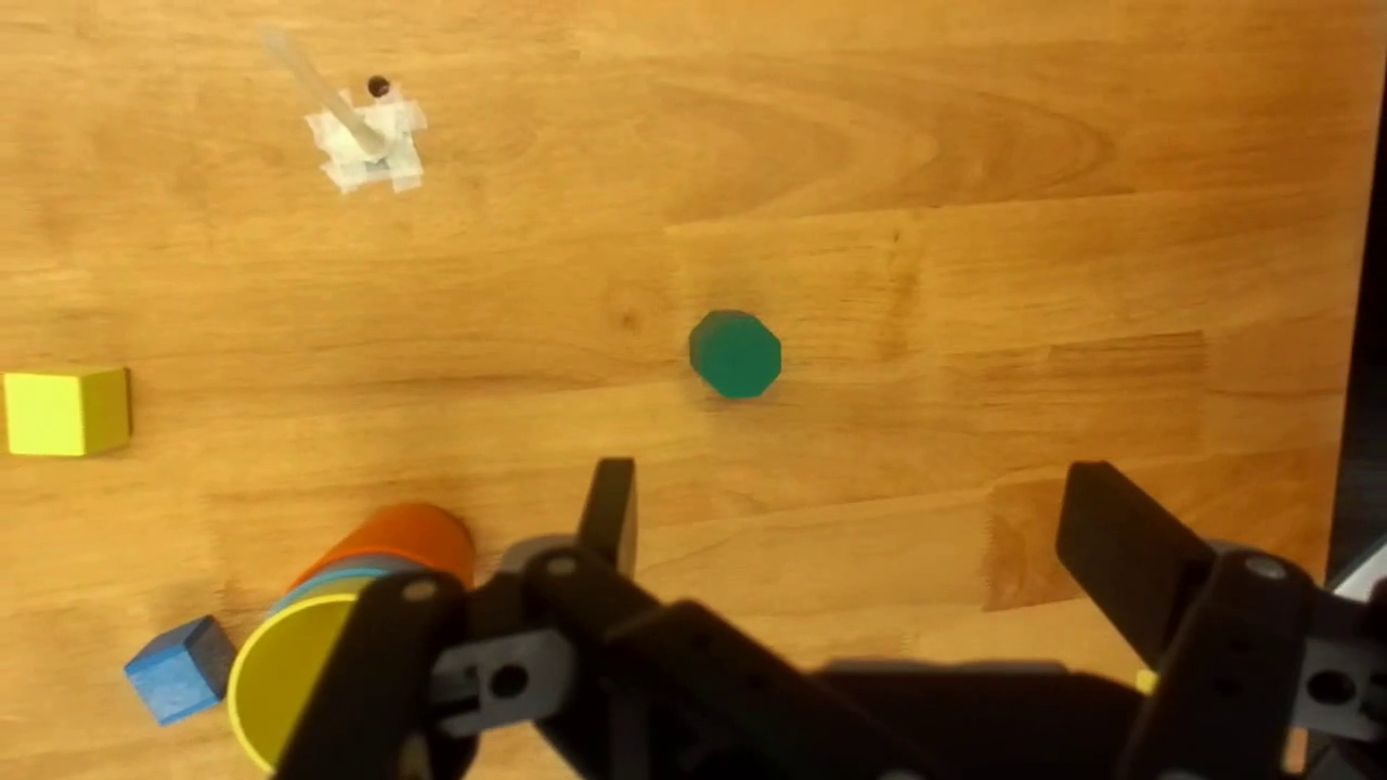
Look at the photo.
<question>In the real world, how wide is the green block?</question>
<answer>45 millimetres.</answer>
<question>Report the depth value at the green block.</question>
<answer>361 millimetres.</answer>
